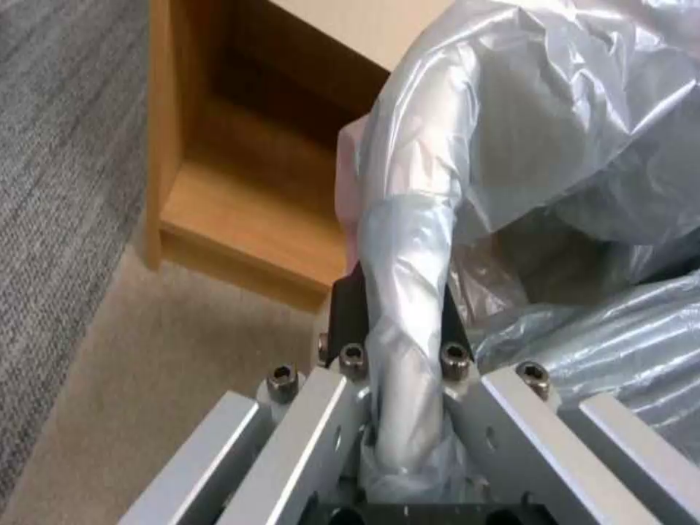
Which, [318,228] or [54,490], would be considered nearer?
[54,490]

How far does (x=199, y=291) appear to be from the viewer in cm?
42.5

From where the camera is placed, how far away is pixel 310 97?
584 millimetres

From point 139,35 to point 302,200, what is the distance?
381mm

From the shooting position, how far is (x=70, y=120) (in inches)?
18.15

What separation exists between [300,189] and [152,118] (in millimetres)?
201

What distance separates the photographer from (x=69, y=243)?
0.39 metres

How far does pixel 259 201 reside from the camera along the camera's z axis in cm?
43.6

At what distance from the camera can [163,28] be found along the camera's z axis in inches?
10.11

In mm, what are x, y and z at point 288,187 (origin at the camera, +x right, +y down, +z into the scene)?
(-80, -73, 468)

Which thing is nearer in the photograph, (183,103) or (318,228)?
(183,103)

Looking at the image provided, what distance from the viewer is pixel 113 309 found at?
378 millimetres

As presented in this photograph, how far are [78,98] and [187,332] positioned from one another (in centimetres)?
30.4

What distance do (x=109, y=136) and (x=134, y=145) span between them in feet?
0.10

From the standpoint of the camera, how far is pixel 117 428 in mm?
331

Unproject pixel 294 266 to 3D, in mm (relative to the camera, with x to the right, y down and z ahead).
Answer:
(-63, 4, 414)

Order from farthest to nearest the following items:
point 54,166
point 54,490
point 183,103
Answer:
1. point 54,166
2. point 183,103
3. point 54,490
